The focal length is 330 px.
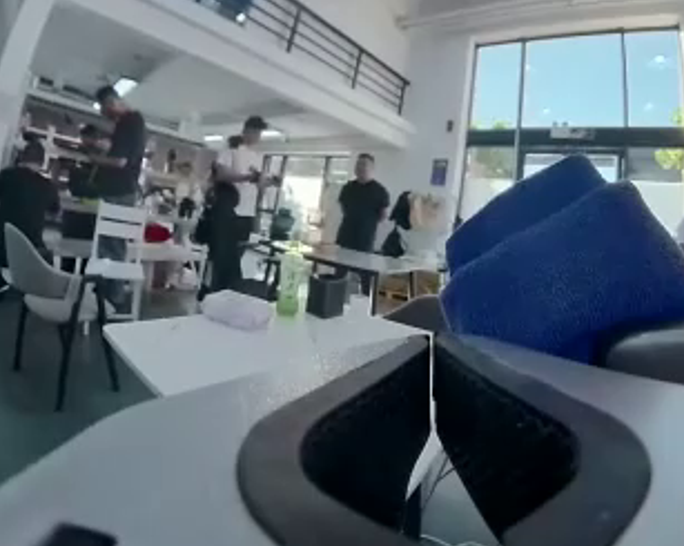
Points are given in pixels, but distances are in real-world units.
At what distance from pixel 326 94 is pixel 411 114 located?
199.0 cm

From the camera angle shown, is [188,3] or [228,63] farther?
[228,63]

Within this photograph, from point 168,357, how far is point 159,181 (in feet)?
10.424

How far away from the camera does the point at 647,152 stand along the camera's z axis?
320.3cm

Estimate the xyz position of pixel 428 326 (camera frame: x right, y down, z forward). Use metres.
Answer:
(0.305, 0.201, 1.224)

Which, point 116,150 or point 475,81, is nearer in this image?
point 116,150

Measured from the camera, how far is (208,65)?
318.8 centimetres

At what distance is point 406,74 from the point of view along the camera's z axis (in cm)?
541.8

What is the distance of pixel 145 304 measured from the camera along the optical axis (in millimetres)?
3192

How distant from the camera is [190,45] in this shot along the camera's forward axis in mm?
2799

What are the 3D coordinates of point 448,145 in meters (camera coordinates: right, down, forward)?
(1.693, -2.007, 4.949)

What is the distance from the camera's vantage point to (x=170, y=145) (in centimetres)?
326.6

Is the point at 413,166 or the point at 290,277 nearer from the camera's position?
the point at 290,277

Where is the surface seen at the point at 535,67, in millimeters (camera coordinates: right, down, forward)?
(3053, -3188, 4087)

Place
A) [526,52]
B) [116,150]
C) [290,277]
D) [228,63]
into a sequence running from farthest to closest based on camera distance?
1. [526,52]
2. [228,63]
3. [116,150]
4. [290,277]

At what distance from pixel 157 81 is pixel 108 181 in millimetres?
2591

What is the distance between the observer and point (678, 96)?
2.740 meters

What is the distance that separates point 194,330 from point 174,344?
9.4 centimetres

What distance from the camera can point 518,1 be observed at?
351.3cm

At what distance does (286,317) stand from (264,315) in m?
0.106

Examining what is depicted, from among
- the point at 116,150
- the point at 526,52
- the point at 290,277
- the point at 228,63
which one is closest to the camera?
the point at 290,277

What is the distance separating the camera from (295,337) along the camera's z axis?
908 mm

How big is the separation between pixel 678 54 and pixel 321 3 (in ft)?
18.021
